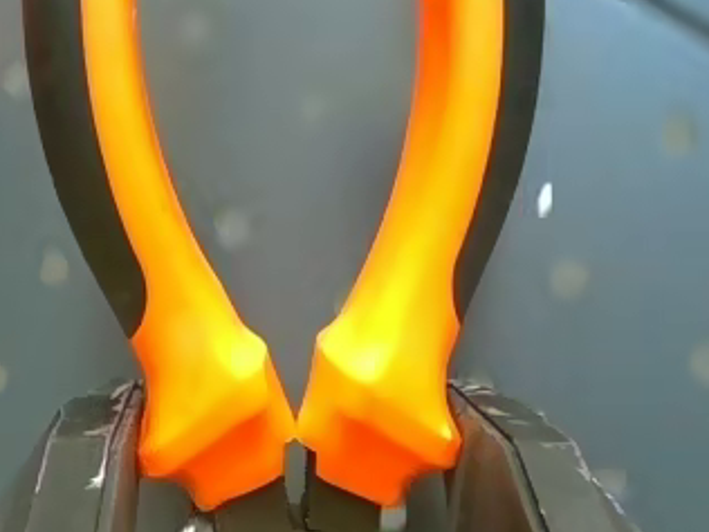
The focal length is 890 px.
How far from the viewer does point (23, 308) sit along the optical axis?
0.164m

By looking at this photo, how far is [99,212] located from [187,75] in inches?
2.38

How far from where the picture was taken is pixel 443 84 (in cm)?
11.3

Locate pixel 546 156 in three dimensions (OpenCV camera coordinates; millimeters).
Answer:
(30, -17, 151)

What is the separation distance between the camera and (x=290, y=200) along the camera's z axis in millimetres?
157

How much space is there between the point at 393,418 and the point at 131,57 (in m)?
0.054

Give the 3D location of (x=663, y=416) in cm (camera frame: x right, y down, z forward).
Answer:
(4.8, 2.4, 14.7)

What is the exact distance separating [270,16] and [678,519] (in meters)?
0.107

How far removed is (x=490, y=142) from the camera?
0.114m

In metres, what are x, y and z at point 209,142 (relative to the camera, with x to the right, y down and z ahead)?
(-0.026, -0.022, 0.159)

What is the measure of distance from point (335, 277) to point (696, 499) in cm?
6.8

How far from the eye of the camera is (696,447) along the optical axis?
14.6 centimetres

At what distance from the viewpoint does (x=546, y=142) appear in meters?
0.151

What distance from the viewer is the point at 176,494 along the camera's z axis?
0.521 ft

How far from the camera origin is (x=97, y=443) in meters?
0.101

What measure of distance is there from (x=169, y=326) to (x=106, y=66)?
32 millimetres

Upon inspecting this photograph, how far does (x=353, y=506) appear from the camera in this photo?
119mm

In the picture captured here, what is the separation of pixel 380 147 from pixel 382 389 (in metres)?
0.055

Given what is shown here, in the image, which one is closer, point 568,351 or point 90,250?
point 90,250

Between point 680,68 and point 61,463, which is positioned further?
point 680,68

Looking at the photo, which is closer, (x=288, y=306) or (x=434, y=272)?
(x=434, y=272)
